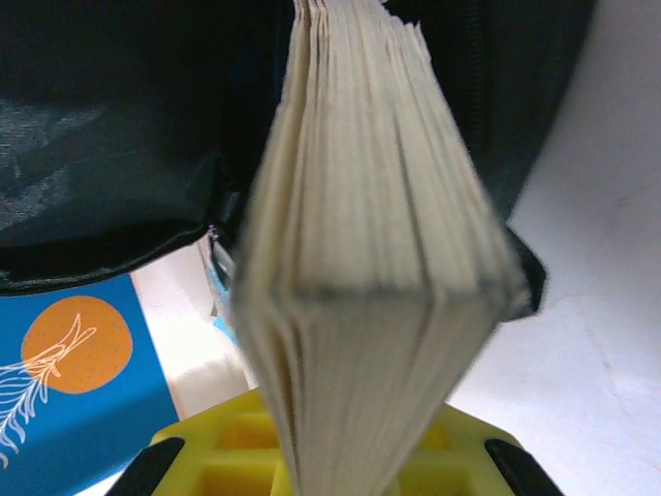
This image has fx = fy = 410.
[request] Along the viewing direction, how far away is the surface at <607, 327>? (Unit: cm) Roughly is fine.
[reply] Somewhere near 18 centimetres.
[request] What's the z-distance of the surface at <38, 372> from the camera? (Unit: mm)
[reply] Somewhere near 650 millimetres.
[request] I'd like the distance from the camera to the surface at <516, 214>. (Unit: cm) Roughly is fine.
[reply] I'd say 20 centimetres.
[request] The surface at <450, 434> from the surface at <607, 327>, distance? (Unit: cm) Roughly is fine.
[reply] Looks like 15 centimetres.
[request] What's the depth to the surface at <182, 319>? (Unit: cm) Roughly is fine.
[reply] 77 centimetres or so.
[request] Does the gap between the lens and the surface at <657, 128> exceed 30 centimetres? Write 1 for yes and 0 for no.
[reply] 0
